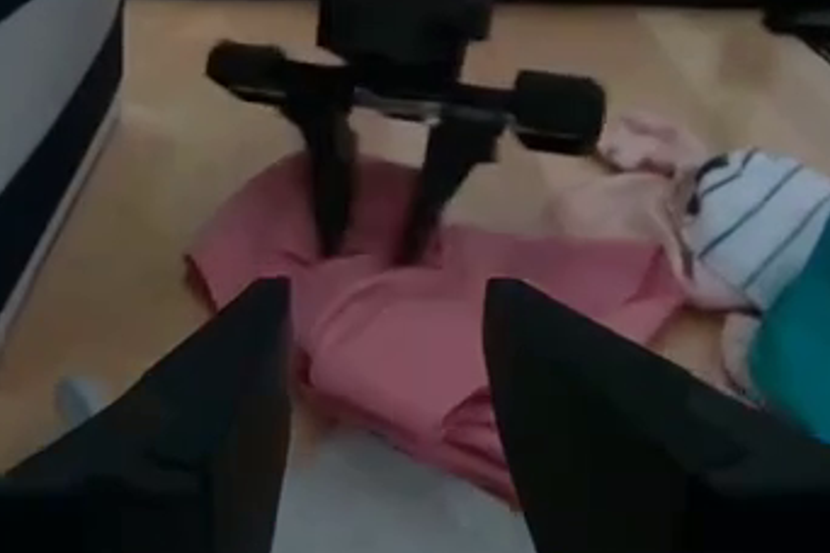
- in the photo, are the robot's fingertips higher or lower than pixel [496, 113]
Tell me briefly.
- In the photo, the robot's fingertips appear lower than pixel [496, 113].
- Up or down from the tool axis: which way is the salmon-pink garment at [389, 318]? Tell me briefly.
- You'd move down.
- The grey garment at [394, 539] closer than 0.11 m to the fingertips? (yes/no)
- No
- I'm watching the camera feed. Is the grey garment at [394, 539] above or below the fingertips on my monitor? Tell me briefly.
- The grey garment at [394, 539] appears below the fingertips in the photo.
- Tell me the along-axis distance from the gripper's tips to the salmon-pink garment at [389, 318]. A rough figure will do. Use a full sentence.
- The approach depth from the fingertips to the salmon-pink garment at [389, 318] is about 7 in.
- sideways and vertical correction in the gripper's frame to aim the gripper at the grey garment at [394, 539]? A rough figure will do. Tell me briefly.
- It's 1 in to the right and 6 in down.
